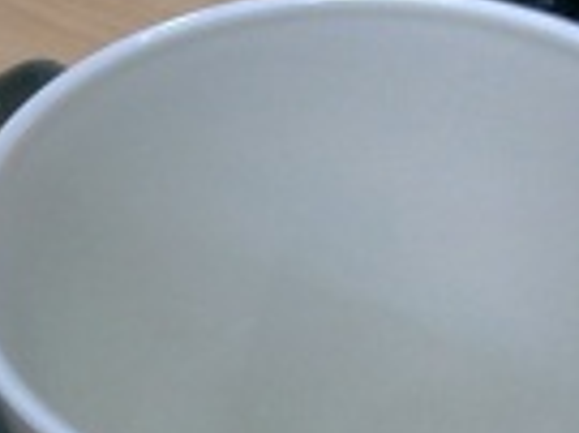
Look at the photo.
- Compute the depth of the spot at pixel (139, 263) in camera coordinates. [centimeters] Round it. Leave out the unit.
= 12
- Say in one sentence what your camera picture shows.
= It shows a blurry close-up of the pale inside and white rim of a round container, with a bit of light brown surface behind it.
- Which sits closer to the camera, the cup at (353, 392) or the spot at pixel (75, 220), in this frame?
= spot at pixel (75, 220)
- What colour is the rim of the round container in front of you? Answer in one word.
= White
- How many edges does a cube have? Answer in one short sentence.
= A cube has twelve edges.
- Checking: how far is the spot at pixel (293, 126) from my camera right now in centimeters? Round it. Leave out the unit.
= 12
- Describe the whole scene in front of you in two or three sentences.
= A round, pale container with a white rim fills nearly the whole view, seen very close up and slightly blurry. Part of a light brown, wood-like surface shows at the upper left, with a dark rounded shape beside the rim. Another dark area is just visible at the upper right corner.
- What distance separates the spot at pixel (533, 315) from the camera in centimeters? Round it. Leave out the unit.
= 12
